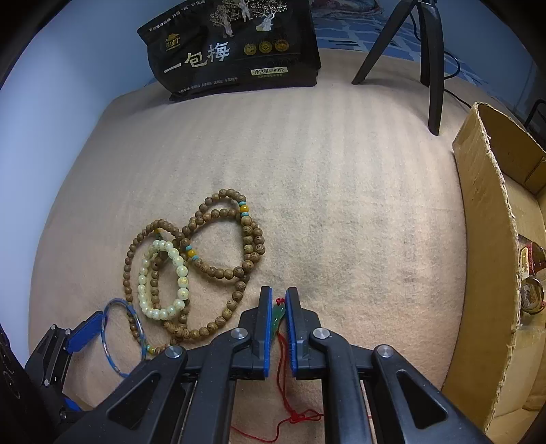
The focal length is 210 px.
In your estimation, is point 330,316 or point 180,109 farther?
point 180,109

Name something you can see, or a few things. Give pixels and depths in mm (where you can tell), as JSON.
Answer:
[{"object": "open cardboard box", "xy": [491, 239]}, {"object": "red cord", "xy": [293, 416]}, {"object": "green jade pendant", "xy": [278, 316], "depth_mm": 119}]

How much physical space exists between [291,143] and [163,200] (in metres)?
0.128

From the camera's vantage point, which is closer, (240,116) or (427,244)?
(427,244)

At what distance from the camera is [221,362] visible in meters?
0.062

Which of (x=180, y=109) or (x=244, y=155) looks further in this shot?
(x=180, y=109)

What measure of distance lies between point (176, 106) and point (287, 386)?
1.189 ft

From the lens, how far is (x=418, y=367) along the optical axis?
0.088 meters

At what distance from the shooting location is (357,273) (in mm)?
120

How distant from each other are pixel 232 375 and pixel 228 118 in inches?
9.19

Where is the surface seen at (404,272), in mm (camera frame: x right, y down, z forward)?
(82, 22, 113)

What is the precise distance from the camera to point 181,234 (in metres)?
0.143

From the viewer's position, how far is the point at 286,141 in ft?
0.565

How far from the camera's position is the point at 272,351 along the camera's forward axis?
112mm

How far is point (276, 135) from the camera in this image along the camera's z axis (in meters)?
0.177

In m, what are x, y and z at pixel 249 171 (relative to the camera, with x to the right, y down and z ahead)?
(-0.020, -0.054, 0.166)

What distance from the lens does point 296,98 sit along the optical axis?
199 millimetres

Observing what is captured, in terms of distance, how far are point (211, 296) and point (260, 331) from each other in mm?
62
